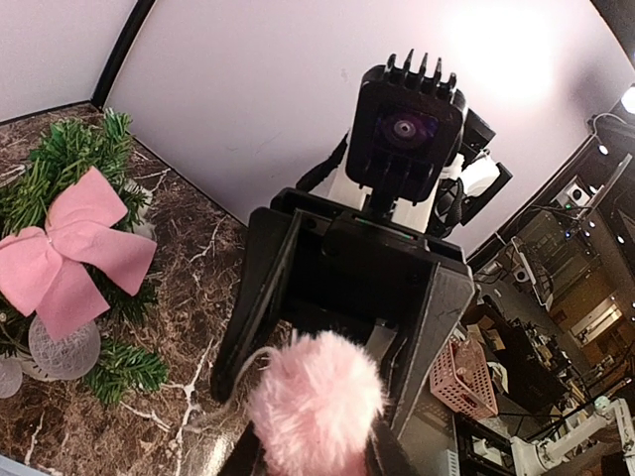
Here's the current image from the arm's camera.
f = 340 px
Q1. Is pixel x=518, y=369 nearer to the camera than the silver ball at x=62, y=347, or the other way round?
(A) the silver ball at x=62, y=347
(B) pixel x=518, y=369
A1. (A) the silver ball at x=62, y=347

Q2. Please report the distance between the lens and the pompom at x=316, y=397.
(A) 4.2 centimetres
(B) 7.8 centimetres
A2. (B) 7.8 centimetres

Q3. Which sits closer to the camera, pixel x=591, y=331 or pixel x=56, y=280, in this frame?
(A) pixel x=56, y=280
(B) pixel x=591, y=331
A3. (A) pixel x=56, y=280

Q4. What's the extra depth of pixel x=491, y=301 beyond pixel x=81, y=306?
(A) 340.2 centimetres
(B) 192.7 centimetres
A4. (A) 340.2 centimetres

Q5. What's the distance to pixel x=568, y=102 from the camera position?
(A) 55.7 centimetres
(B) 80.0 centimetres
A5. (A) 55.7 centimetres

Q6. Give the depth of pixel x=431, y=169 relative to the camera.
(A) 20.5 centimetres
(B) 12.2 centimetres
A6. (B) 12.2 centimetres

